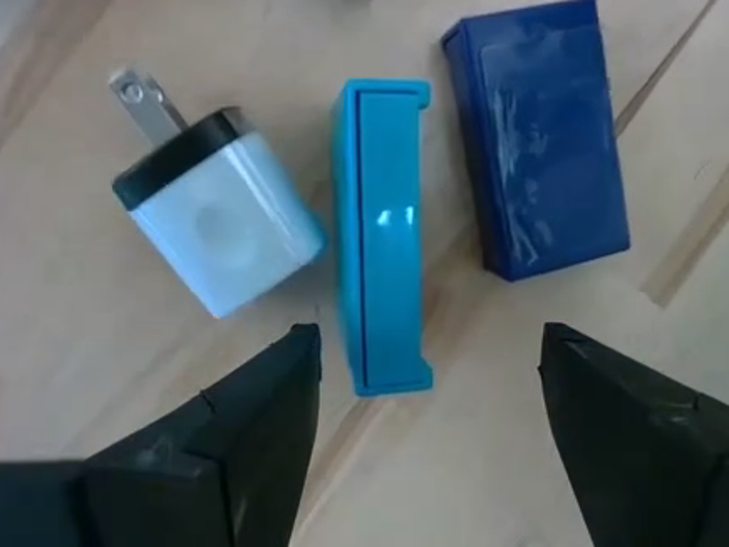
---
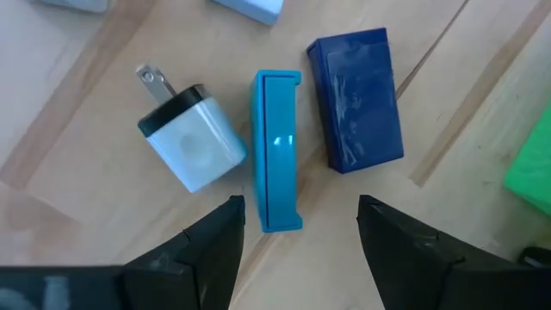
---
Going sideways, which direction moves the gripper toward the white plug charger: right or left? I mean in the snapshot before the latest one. Left.
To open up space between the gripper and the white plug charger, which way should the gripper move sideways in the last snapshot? Right.
